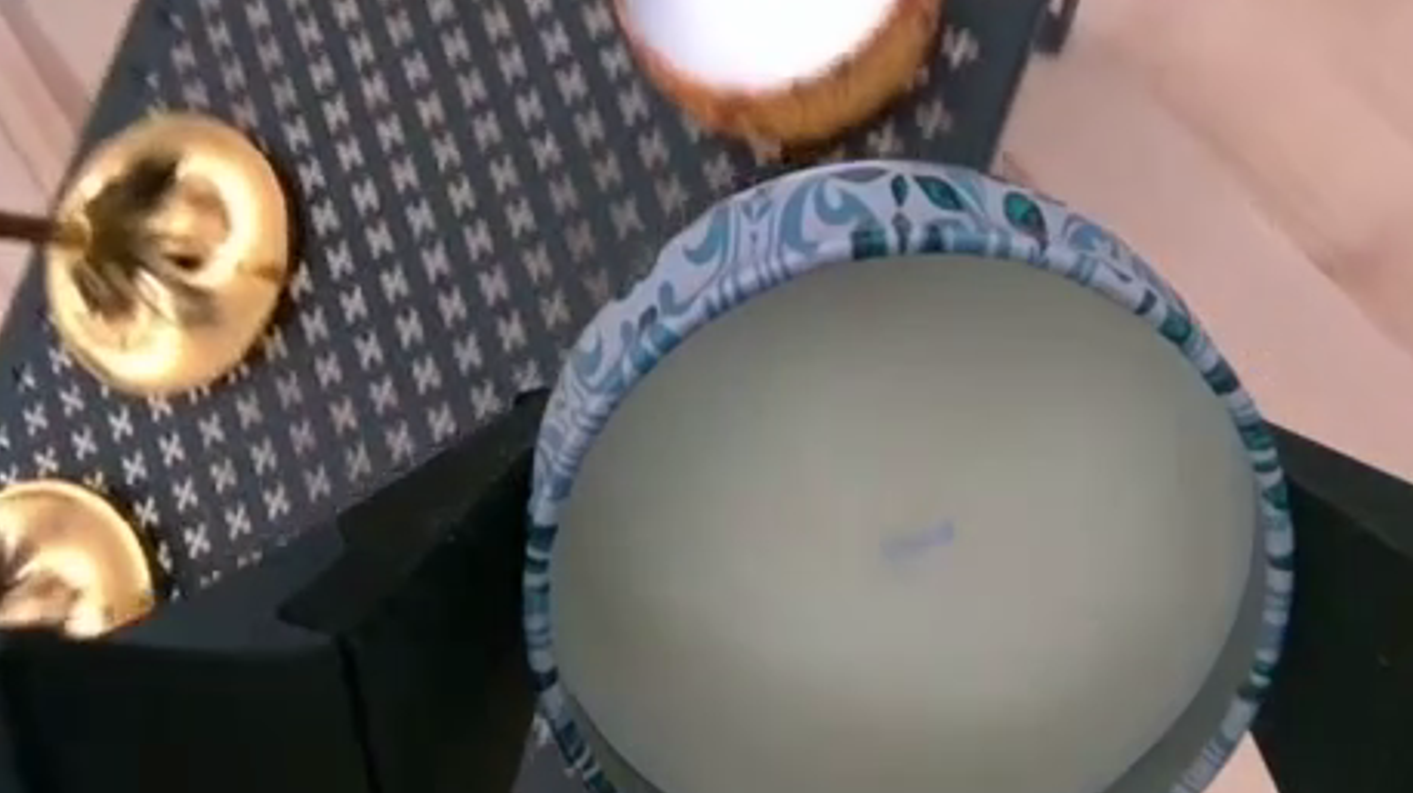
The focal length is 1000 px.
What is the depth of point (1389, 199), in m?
0.31
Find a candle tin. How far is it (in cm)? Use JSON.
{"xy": [908, 526], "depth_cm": 8.2}
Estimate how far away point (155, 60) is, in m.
0.25
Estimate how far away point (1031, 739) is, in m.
0.09
